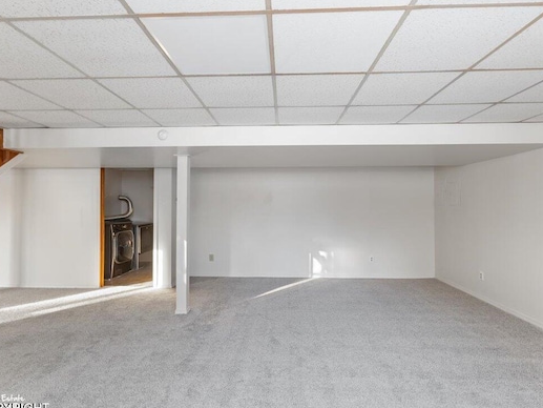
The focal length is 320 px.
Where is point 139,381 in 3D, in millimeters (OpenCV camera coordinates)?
(-1022, 1367, 2495)

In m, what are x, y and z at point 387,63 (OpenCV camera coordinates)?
(0.72, -0.87, 2.01)

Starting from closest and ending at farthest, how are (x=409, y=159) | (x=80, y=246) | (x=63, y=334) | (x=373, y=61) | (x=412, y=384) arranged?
(x=373, y=61)
(x=412, y=384)
(x=63, y=334)
(x=409, y=159)
(x=80, y=246)

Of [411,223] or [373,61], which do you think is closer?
[373,61]

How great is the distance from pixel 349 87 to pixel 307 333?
2471mm

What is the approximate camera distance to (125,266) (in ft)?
21.5

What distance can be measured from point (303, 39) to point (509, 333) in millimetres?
3658

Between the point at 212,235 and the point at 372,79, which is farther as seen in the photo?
the point at 212,235

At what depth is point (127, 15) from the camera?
150cm

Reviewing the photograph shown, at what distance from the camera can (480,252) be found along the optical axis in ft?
15.5

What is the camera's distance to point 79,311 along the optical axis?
414cm

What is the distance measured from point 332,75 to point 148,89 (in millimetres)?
1380

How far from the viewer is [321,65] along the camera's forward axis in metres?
2.05

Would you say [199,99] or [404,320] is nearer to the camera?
[199,99]

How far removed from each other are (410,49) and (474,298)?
4.27m

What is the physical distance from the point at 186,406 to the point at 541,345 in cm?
332

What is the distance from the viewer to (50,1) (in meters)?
1.39

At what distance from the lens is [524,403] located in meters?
2.23

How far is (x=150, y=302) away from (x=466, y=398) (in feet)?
12.6

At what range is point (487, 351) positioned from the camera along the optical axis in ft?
9.84

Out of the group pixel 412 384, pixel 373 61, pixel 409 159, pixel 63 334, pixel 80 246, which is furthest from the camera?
pixel 80 246

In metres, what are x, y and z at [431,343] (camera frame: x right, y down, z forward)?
(1.57, 1.37, 3.19)

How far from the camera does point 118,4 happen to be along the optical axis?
1423 millimetres
